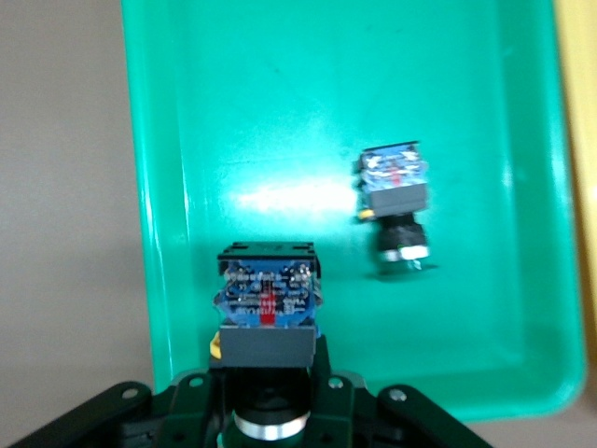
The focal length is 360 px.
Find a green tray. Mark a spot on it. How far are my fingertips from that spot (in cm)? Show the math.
Where the fingertips would meet: pixel (277, 357), depth ≈ 16.4 cm
Green tray: pixel (259, 97), depth ≈ 23.5 cm
Forward = object depth - fingertip depth = 23.5 - 16.4 = 7.1 cm
Right of the fingertips ≈ -1.6 cm
Down from the fingertips ≈ -14.3 cm
Straight-line distance = √(forward² + right² + down²) = √(7.1² + (-1.6)² + (-14.3)²) = 16.0 cm
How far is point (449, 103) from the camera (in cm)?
23.5
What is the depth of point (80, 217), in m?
0.235
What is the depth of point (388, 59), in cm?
23.5
